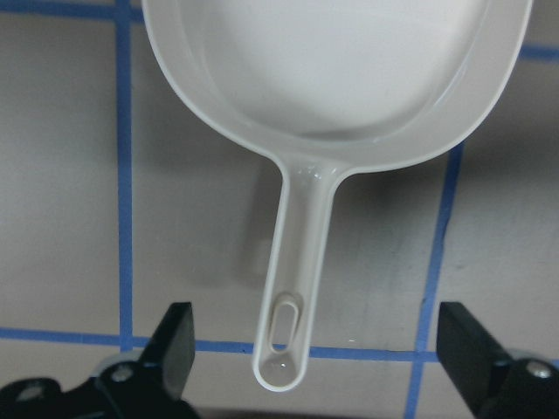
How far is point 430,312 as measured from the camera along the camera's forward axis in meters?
0.328

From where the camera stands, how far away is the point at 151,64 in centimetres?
27.5

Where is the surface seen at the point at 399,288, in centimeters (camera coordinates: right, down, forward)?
(8.9, 6.3, 32.2)

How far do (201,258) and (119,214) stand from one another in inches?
2.66

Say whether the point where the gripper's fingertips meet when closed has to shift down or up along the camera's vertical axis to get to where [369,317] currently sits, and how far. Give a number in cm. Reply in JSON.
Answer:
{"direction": "down", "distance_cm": 4.8}

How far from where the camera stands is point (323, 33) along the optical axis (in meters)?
0.275

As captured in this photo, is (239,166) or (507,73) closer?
(507,73)

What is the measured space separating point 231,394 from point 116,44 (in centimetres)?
27.8

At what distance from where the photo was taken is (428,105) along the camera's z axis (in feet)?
0.893

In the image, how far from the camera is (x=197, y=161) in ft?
0.956

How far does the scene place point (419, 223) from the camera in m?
0.311

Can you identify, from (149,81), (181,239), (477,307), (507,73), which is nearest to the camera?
(507,73)

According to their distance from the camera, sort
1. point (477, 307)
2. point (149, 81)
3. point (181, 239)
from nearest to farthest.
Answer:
point (149, 81)
point (181, 239)
point (477, 307)

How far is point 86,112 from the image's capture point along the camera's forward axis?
0.280 meters

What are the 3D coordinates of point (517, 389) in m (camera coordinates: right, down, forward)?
(0.051, 0.040, 0.090)

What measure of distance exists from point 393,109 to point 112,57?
19.4cm

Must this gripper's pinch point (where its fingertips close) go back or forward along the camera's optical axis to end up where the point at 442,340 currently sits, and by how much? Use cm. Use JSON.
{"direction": "back", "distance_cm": 1.9}

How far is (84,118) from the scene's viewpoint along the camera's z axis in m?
0.281

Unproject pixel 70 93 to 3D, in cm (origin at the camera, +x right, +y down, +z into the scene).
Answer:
(-14.7, -7.8, 27.7)

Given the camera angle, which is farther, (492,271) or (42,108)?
(492,271)

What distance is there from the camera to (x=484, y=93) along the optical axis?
0.796 ft

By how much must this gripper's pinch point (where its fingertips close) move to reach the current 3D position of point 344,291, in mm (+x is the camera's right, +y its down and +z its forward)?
(34, 26, 161)

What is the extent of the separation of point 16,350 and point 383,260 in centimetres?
29.5

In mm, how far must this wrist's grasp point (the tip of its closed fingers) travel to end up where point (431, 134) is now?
149

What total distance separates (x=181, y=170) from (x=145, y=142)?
0.102 feet

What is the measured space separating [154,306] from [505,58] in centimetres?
29.3
